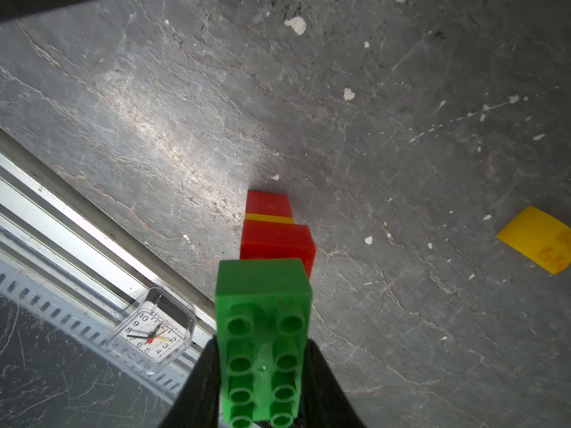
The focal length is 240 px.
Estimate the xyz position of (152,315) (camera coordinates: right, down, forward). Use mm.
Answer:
(-118, 84, 201)

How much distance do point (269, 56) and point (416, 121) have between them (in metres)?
0.110

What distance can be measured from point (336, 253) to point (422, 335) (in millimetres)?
147

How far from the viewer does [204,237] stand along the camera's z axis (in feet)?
0.657

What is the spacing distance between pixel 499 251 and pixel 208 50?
285 mm

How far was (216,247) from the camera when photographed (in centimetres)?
20.6

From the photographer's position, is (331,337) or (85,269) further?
(331,337)

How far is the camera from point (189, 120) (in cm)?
16.2

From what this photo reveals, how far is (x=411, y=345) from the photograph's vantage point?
0.917 feet

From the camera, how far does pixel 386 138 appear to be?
7.15 inches

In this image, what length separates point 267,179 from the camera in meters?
0.185

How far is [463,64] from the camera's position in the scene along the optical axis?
0.547 feet

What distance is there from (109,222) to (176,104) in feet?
0.363

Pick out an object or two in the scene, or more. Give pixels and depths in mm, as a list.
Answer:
- green brick (264,292): 76 mm

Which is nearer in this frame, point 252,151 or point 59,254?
point 252,151

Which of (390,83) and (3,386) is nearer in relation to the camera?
(390,83)

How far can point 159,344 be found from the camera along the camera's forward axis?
212 millimetres

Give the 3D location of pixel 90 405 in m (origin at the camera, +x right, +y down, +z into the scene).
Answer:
(-0.251, 0.229, 0.284)
